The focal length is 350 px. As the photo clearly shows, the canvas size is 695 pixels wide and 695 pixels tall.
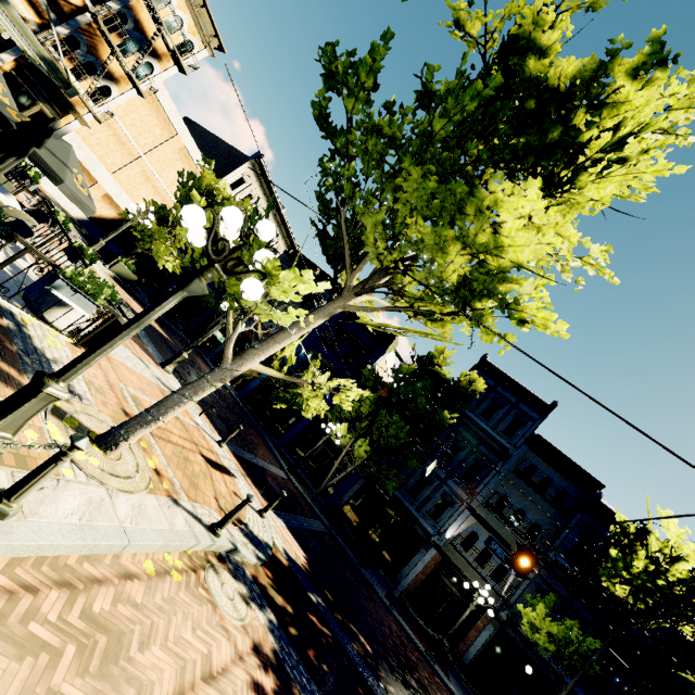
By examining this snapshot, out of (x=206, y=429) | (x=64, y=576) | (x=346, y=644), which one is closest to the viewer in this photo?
(x=64, y=576)

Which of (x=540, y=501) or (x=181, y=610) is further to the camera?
(x=540, y=501)

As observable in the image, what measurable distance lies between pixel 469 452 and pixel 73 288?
69.5 feet

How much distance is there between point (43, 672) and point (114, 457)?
9.89 feet

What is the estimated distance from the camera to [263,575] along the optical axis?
6.95 meters

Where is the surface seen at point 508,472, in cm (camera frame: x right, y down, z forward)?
(954, 742, 2056)

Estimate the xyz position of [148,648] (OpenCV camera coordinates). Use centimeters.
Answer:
(-200, 302, 349)

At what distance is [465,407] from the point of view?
19.5 m

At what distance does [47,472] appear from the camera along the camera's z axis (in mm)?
3117

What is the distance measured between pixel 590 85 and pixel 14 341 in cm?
887

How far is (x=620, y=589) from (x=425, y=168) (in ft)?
57.6

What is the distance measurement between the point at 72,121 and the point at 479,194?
2232cm

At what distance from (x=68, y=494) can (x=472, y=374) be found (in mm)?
17749

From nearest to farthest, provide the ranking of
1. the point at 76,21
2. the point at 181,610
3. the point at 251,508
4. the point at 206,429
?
1. the point at 181,610
2. the point at 251,508
3. the point at 206,429
4. the point at 76,21

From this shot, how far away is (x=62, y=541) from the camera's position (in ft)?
11.0

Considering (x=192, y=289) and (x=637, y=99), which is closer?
(x=192, y=289)

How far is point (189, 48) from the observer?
18.8m

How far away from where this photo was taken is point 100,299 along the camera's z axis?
6.56 m

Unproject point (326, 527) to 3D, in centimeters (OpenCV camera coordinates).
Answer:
(-99, 843, 1630)

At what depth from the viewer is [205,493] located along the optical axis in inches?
285

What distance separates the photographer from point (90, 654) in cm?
297

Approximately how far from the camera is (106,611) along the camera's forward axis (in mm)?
3398

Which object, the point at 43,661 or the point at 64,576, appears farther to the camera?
the point at 64,576
